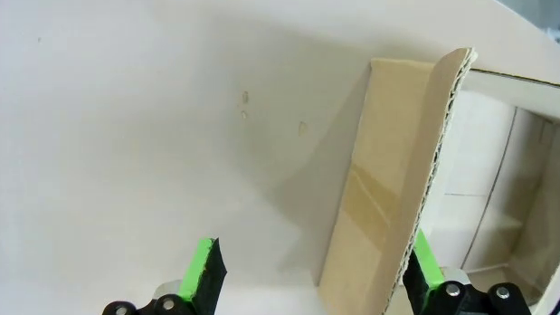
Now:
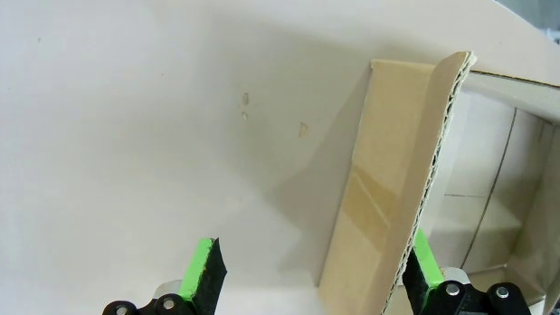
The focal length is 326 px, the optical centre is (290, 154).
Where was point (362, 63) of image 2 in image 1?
[362, 62]
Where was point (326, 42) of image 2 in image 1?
[325, 41]
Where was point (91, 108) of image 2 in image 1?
[91, 107]
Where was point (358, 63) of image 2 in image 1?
[358, 62]
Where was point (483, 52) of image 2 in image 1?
[483, 51]
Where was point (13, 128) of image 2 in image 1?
[12, 128]
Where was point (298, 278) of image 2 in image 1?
[298, 277]
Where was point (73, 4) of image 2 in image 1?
[73, 3]
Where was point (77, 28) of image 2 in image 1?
[76, 27]
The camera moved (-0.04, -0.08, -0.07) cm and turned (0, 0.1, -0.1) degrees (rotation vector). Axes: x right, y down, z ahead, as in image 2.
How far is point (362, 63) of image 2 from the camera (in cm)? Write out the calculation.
Match in image 1: (362, 62)
Lens distortion: small
With the camera's turn undone = (362, 62) rotated by (0, -0.1, 0.1) degrees = (362, 62)
Parallax in y = 62 − 63 = -1 px, too small to triangulate
Depth ≈ 28.9 cm
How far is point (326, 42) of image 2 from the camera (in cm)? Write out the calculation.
Match in image 1: (325, 41)
Lens distortion: small
With the camera's turn undone = (325, 41) rotated by (0, -0.1, 0.1) degrees = (325, 41)
Parallax in x = 325 − 326 = -1 px, too small to triangulate
Depth ≈ 27.5 cm
